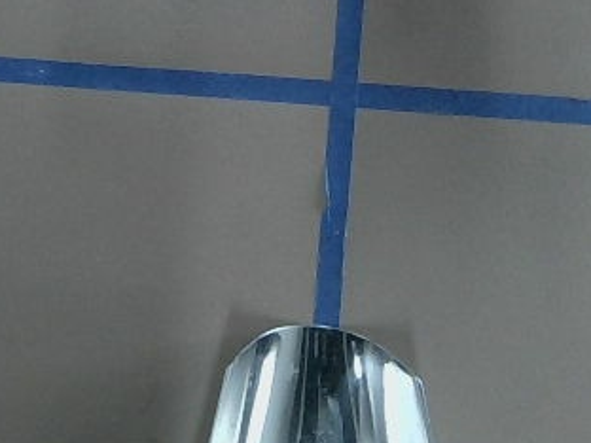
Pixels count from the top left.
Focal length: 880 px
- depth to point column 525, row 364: 13.6 inches
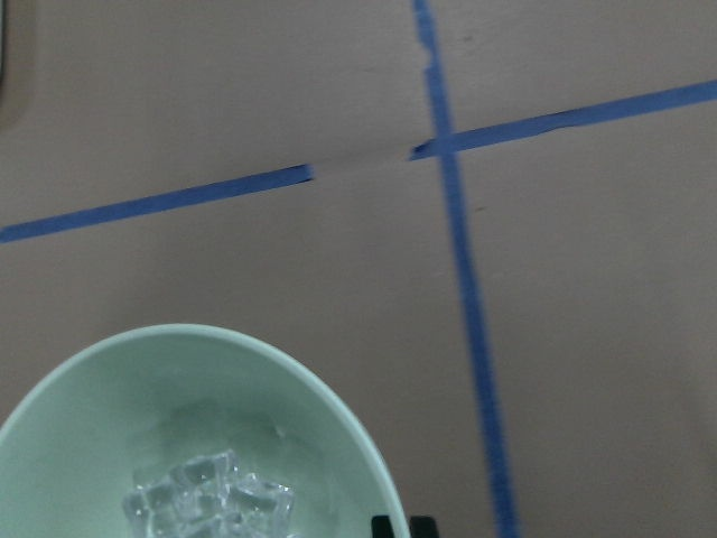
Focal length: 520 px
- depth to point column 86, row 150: 12.0 inches
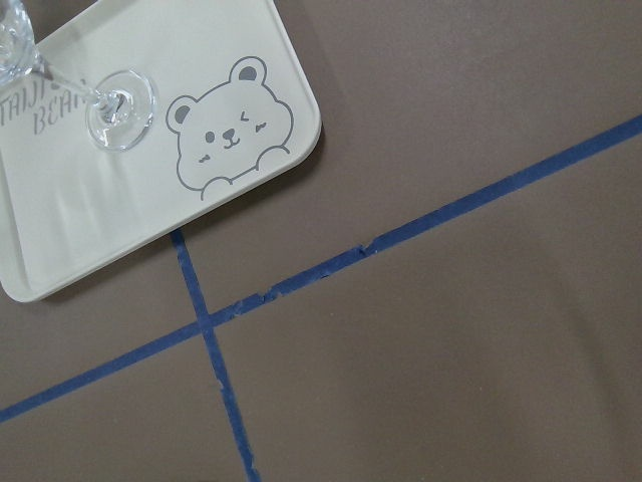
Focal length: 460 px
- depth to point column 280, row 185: 13.3 inches
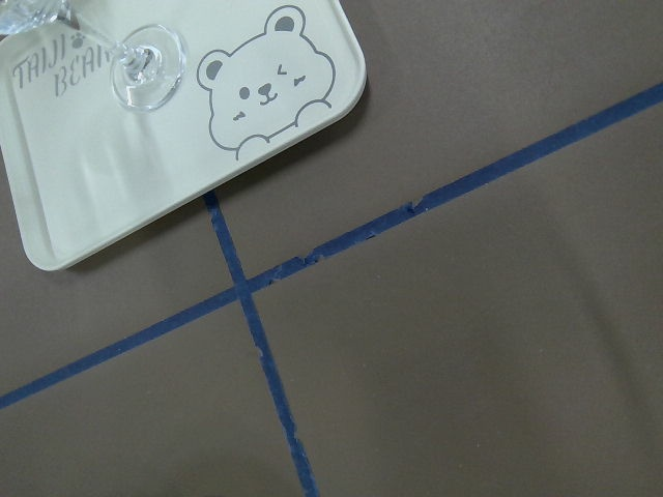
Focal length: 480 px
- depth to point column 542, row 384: 10.6 inches
